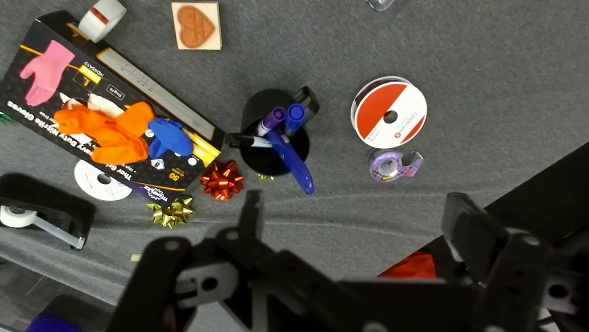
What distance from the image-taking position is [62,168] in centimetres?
51.1

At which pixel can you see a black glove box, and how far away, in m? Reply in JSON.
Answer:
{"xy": [152, 88], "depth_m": 0.423}

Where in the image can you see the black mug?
(263, 110)

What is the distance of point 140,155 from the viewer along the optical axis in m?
0.421

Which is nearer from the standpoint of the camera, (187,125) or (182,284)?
(182,284)

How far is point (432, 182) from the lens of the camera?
0.560 m

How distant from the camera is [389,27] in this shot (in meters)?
0.427

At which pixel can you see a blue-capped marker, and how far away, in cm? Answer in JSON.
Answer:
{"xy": [294, 113], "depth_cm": 30.1}

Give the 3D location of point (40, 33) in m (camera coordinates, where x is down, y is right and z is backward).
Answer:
(-0.142, -0.270, -0.360)

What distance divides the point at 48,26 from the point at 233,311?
1.305 feet

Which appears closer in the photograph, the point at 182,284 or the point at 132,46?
the point at 182,284

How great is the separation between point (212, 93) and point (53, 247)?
0.408 m

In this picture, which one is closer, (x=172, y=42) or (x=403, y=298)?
(x=403, y=298)

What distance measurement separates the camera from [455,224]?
0.496 ft

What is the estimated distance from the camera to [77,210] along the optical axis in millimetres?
522

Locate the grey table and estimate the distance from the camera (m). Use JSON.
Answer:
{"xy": [469, 60], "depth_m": 0.454}

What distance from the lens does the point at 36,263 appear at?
23.93 inches

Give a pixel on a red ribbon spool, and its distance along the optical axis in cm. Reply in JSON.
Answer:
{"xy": [391, 113], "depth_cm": 46.3}

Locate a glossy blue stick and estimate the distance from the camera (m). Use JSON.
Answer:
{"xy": [291, 158], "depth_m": 0.394}

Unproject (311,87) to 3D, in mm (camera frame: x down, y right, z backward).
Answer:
(-110, 24, -464)

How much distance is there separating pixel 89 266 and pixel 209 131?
383 mm

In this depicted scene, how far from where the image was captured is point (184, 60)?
0.436m

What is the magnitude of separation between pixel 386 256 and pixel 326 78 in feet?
1.239
